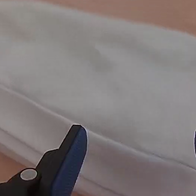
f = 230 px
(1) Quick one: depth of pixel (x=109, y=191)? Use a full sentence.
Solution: The camera is separated from pixel (x=109, y=191) by 16.2 cm.
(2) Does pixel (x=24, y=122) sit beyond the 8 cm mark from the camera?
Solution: yes
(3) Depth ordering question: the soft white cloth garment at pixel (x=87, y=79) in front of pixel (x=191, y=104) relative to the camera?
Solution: no
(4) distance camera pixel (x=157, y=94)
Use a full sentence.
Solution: Pixel (x=157, y=94) lies at roughly 17.8 cm from the camera.
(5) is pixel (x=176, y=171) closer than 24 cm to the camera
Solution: yes
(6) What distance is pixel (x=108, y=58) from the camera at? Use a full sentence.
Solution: In camera coordinates, pixel (x=108, y=58) has a depth of 19.9 cm.
